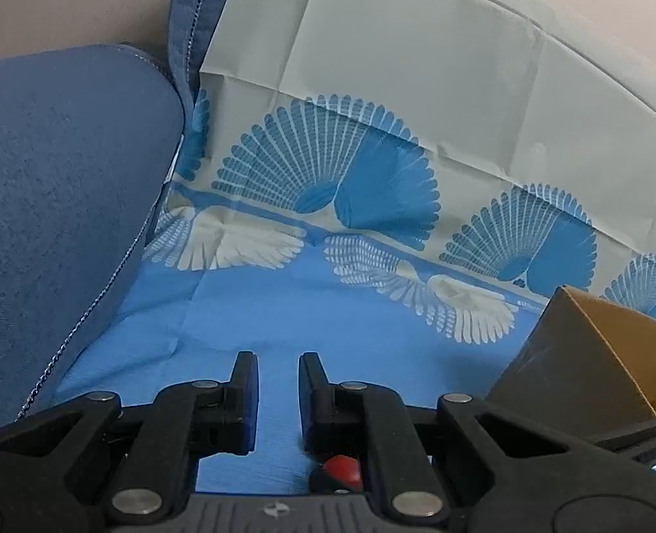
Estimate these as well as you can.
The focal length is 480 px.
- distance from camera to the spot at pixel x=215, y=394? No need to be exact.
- Approximately 107 mm.
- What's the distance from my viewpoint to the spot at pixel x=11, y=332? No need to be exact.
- About 176 mm.
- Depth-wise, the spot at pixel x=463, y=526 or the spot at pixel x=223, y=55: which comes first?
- That's the spot at pixel x=463, y=526.
